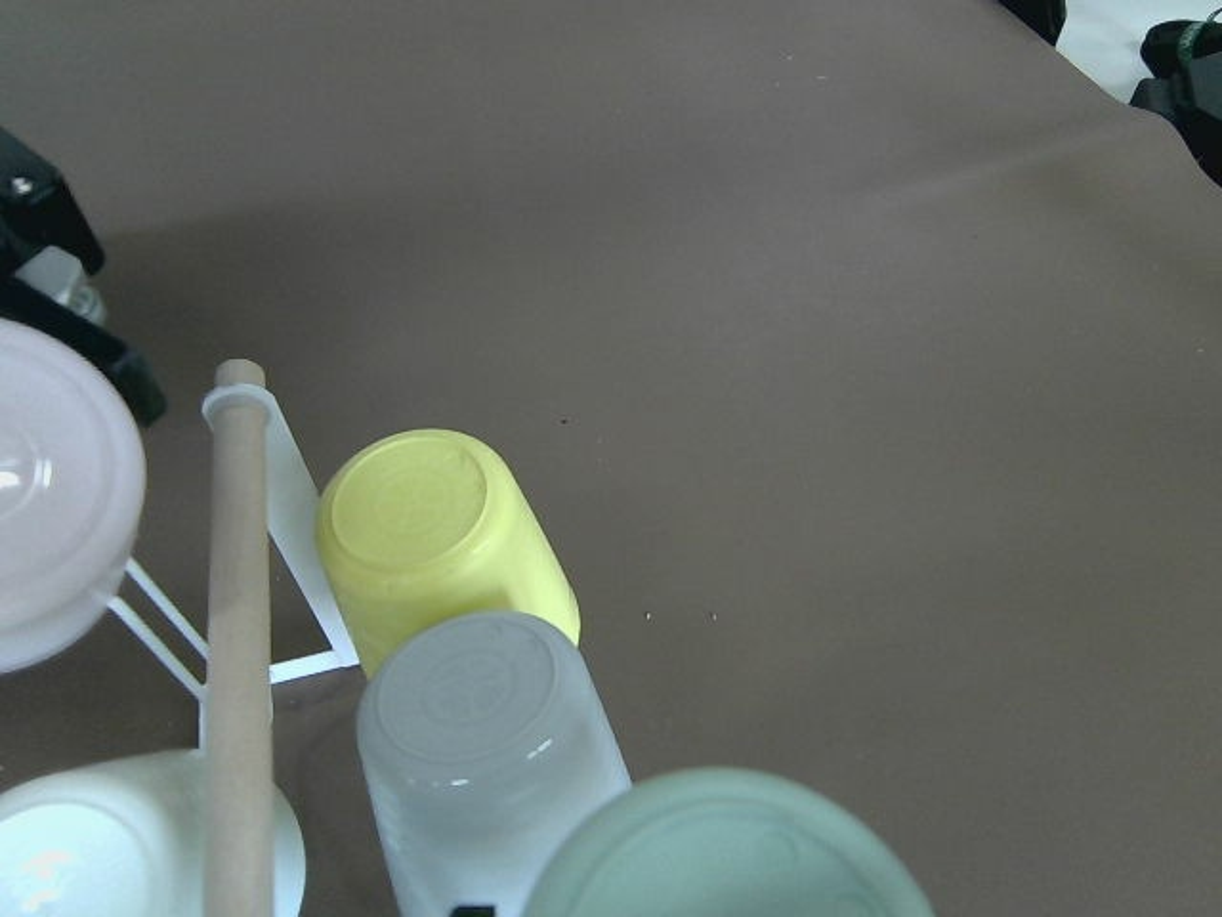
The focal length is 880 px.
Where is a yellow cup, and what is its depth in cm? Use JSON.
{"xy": [430, 535], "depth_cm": 23.7}
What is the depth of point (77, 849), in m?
0.19
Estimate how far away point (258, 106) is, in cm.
66.4
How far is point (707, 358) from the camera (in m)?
0.50
